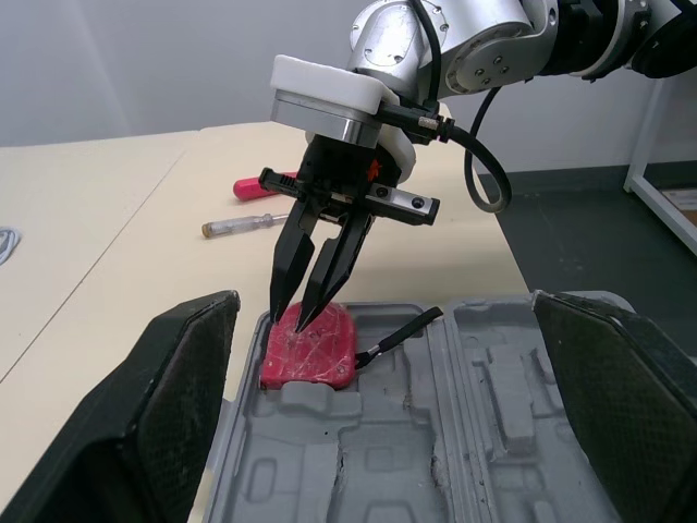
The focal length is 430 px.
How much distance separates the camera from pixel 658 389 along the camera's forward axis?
0.062 m

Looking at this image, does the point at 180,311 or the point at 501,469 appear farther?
the point at 501,469

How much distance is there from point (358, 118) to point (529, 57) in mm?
152

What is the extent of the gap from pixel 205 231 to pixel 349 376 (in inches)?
9.44

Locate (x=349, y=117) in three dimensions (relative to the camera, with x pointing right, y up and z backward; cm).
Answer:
(-0.1, 5.6, -16.2)

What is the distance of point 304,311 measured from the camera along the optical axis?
0.777 ft

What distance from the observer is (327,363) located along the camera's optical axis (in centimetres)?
26.0

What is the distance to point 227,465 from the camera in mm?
226

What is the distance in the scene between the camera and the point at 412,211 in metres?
0.210

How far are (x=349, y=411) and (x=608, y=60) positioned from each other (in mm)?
273

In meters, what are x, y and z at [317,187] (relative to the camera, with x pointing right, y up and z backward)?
(-0.018, 0.039, -0.222)

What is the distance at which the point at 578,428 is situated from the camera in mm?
83

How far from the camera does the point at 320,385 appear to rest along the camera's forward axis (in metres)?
0.253

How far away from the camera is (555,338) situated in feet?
0.304

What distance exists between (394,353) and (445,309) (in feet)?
0.148

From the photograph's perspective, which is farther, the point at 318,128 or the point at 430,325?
the point at 430,325

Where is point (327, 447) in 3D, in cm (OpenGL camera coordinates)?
(-1.3, -9.9, -23.1)

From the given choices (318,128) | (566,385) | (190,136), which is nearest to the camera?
(566,385)

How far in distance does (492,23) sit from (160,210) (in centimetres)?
40.3

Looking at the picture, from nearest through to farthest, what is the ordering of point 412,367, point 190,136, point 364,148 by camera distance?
1. point 364,148
2. point 412,367
3. point 190,136

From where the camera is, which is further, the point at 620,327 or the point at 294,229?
the point at 294,229

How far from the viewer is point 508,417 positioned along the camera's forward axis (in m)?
0.226

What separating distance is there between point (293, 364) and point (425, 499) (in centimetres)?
10.4
